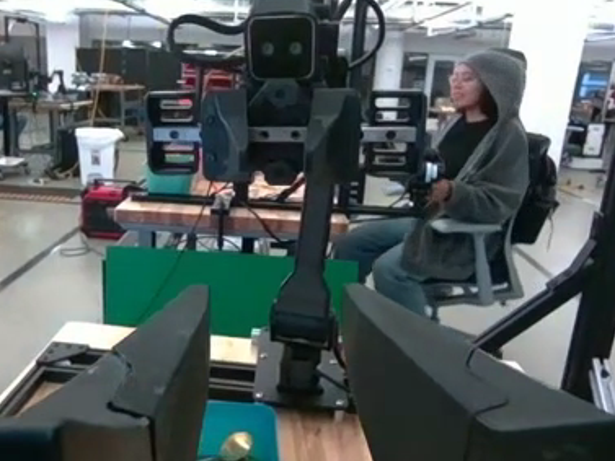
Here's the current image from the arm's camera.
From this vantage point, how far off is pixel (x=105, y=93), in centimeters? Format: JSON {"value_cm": 534}
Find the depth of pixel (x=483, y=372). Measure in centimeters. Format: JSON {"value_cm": 7}
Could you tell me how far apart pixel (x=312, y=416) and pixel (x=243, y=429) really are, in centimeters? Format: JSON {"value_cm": 14}
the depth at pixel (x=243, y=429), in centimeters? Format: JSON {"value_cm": 61}
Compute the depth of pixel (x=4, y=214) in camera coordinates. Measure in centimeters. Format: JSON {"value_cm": 445}
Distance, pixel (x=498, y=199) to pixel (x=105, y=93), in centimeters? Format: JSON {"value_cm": 470}
